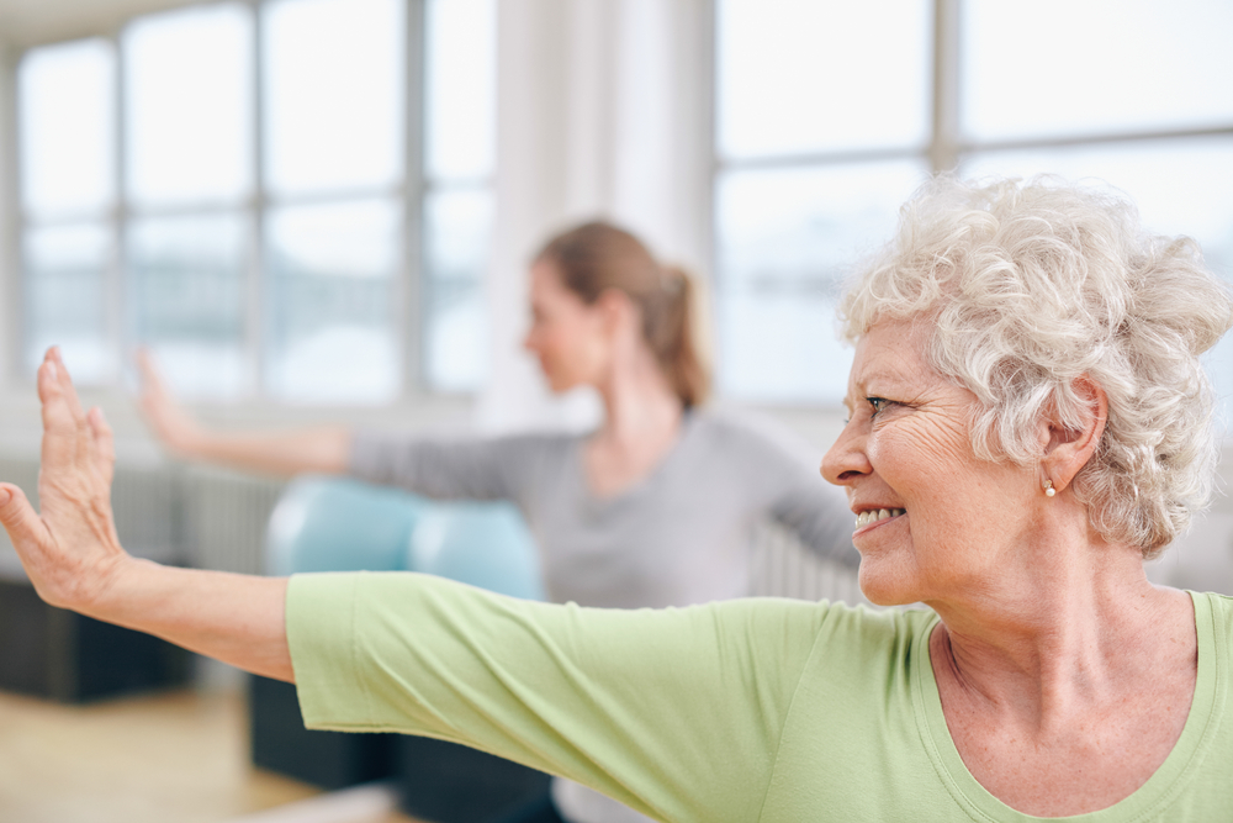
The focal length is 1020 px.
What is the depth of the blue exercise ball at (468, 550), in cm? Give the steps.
Edges: (411, 533), (540, 566)
Actual span ≈ 36.2 cm
Apparent span = √((540 - 411)² + (566 - 533)²) = 133 px
Distance from the camera = focal length × actual span / apparent span = 1020 × 36.2 / 133 = 277.6 cm
